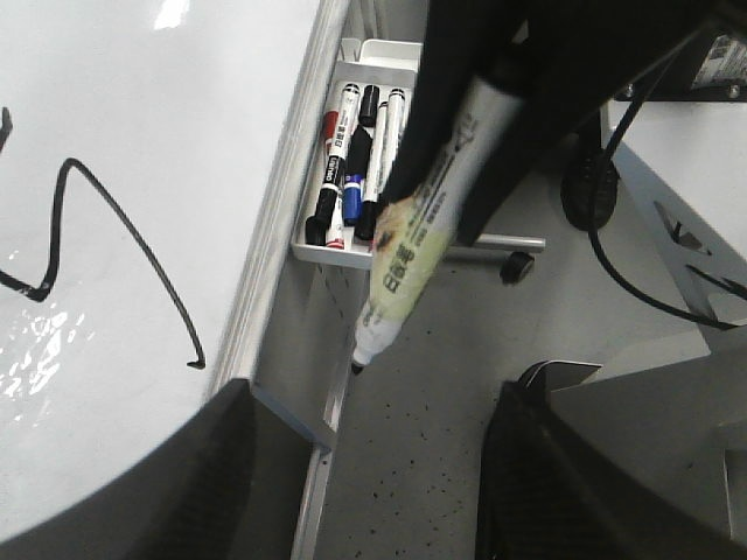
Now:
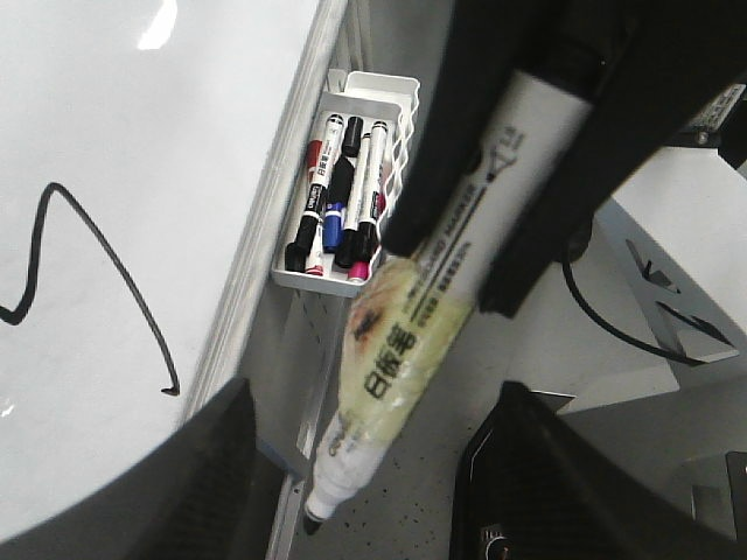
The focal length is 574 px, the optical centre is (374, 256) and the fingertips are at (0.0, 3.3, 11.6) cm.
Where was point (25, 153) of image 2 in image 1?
[41, 129]
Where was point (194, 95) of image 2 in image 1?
[208, 69]
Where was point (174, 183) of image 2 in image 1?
[191, 157]
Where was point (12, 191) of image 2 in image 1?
[30, 167]
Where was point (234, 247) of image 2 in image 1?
[253, 220]
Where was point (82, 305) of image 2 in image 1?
[105, 280]
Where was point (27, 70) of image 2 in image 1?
[40, 48]
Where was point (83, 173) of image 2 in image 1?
[100, 148]
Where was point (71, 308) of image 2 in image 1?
[95, 283]
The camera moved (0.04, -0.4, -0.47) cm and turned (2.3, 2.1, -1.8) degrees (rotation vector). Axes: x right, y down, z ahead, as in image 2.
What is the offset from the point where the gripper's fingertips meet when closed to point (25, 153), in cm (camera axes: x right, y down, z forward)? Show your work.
Same point in image 1: (41, 129)
Lens distortion: small, but the parallax is too slight for a reliable depth
Estimated depth ~ 24.0 cm
Right of the camera ~ -14.4 cm
Down from the camera ~ -4.3 cm
From the fingertips = (right, down, depth) - fingertips = (-14.4, -4.3, 24.0) - (0.0, 3.3, 11.6) = (-14.4, -7.6, 12.4) cm
Between the fingers? no
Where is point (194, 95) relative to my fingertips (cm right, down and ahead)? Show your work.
Same point in image 1: (208, 69)
Lens distortion: small, but the parallax is too slight for a reliable depth
Estimated depth ~ 30.4 cm
Right of the camera = (x - centre x) * depth / focal length = (194 - 374) * 30.4 / 574 = -9.5 cm
Down from the camera = (y - centre y) * depth / focal length = (95 - 256) * 30.4 / 574 = -8.5 cm
From the fingertips = (right, down, depth) - fingertips = (-9.5, -8.5, 30.4) - (0.0, 3.3, 11.6) = (-9.5, -11.8, 18.8) cm
Between the fingers? no
